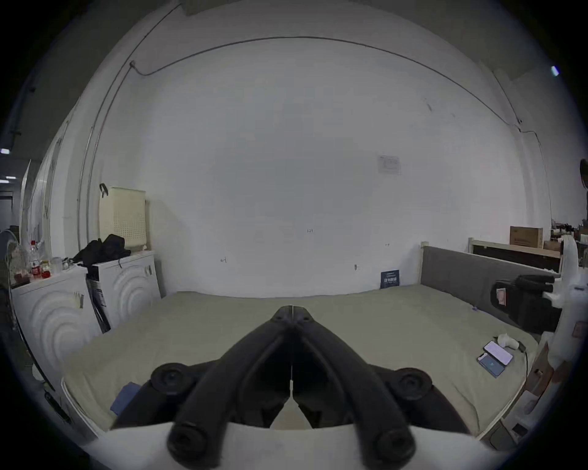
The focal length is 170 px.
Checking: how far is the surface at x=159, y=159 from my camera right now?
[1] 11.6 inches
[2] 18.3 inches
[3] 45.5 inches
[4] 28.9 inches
[3]
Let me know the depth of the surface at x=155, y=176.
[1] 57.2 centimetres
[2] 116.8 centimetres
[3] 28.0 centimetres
[2]
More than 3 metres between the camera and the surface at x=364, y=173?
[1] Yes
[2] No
[2]
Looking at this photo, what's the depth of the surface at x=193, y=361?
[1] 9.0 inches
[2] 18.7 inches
[2]
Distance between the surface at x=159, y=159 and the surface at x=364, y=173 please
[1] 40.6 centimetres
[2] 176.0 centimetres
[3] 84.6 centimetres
[2]
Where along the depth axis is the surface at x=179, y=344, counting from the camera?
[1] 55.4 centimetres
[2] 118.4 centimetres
[1]
